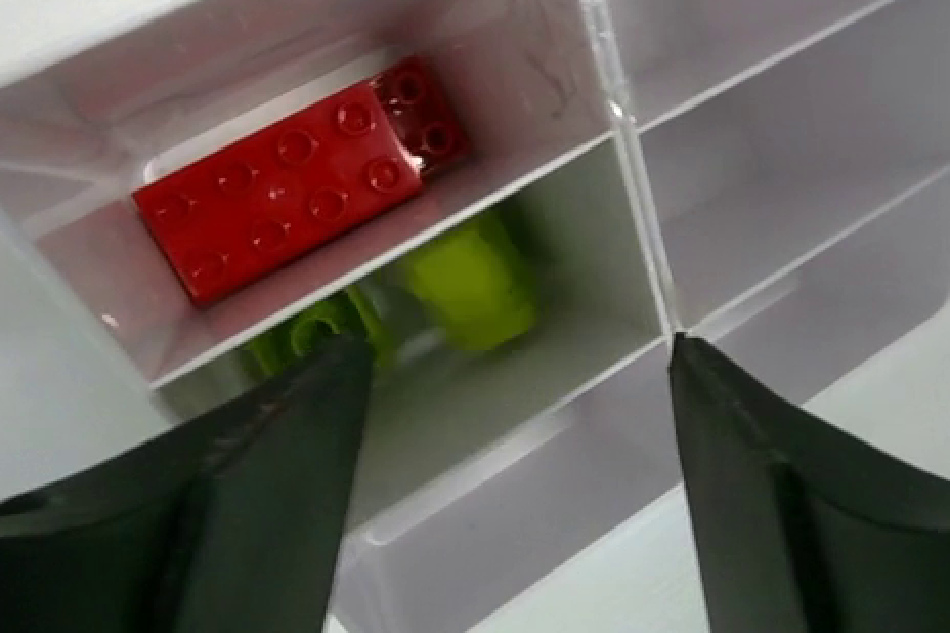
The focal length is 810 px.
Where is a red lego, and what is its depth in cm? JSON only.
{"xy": [261, 201], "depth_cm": 20.0}
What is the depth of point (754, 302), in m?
0.30
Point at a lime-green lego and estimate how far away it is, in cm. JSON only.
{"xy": [469, 273], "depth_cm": 22.6}
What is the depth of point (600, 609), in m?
0.28
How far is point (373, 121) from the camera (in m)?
0.20
